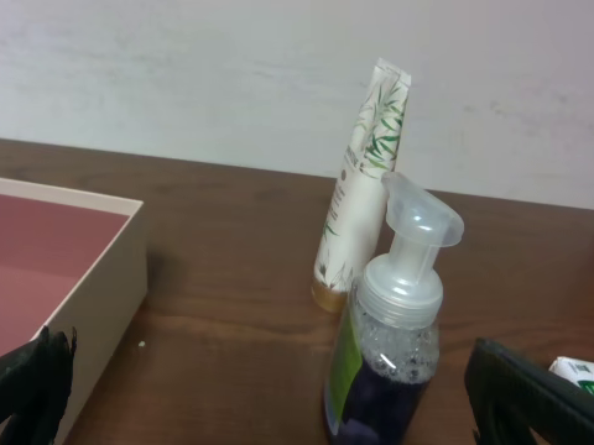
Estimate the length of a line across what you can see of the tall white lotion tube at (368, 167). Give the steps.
Real size ≈ 20.3 cm
Edges: (329, 309), (396, 67)
Size in the image = √((396 − 329)² + (309 − 67)²) = 251 px
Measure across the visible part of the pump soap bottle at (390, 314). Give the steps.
Real size ≈ 4.5 cm
Edges: (348, 303), (435, 326)
Size in the image = √((435 − 348)² + (326 − 303)²) = 90 px
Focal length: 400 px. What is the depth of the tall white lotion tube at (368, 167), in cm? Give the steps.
Distance from the camera = focal length × real size / size in the image = 400 × 20.3 / 251 = 32.4 cm
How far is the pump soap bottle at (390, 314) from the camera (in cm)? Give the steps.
Distance from the camera = focal length × real size / size in the image = 400 × 4.5 / 90 = 20.0 cm
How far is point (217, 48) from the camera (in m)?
0.522
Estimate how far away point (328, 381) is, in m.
0.253
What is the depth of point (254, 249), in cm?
43.2
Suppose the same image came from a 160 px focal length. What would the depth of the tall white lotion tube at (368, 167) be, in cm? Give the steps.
Distance from the camera = focal length × real size / size in the image = 160 × 20.3 / 251 = 12.9 cm
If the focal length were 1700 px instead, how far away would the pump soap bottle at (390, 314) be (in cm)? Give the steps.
Distance from the camera = focal length × real size / size in the image = 1700 × 4.5 / 90 = 85.0 cm
